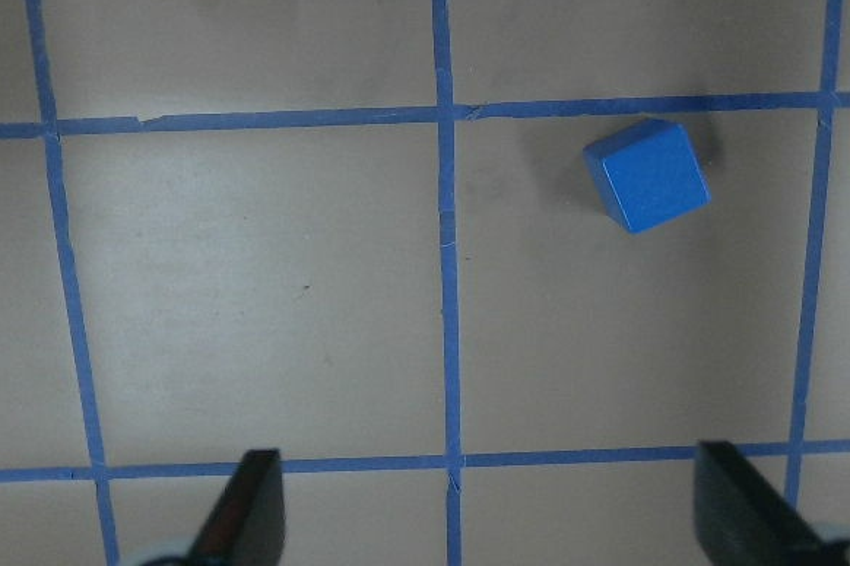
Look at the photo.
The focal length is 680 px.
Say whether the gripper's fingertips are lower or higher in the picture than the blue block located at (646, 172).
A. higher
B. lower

B

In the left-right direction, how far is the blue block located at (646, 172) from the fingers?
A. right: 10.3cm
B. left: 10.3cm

A

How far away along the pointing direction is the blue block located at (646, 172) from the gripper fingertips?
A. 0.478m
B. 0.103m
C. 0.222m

C

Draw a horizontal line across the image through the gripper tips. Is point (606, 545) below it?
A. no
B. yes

B

